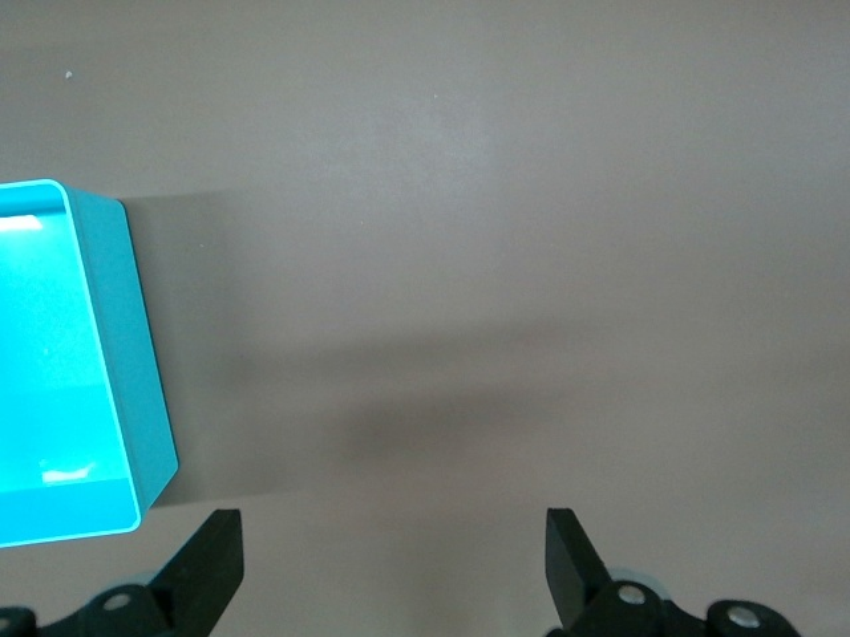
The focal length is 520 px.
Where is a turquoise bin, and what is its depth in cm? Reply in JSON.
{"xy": [86, 443], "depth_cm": 56.8}
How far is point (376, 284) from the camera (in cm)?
54.0
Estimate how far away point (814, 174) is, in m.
0.527
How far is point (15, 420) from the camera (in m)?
0.559
